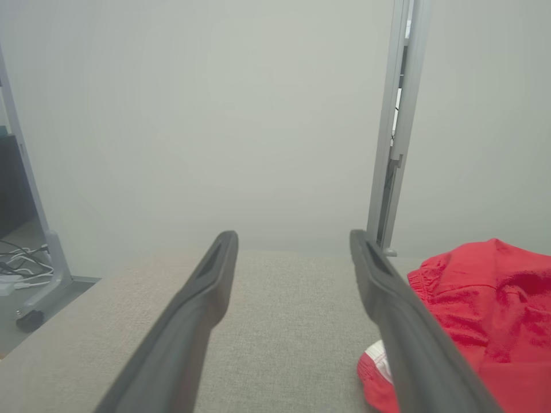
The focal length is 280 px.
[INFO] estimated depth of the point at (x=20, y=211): 61.9 inches
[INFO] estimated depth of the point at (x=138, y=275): 17.2 inches
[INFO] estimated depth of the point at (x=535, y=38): 21.2 inches
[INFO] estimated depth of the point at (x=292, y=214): 29.7 inches
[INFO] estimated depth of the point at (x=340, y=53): 24.1 inches
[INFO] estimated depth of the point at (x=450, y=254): 12.4 inches
